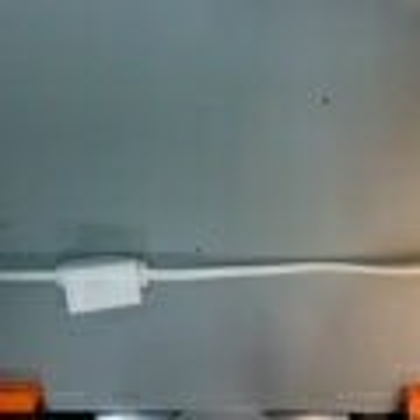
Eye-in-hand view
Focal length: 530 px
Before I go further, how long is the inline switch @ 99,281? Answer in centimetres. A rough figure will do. approximately 5 cm
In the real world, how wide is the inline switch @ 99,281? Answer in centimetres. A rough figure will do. approximately 3 cm
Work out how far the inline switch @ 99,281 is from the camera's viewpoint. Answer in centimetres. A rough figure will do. approximately 33 cm
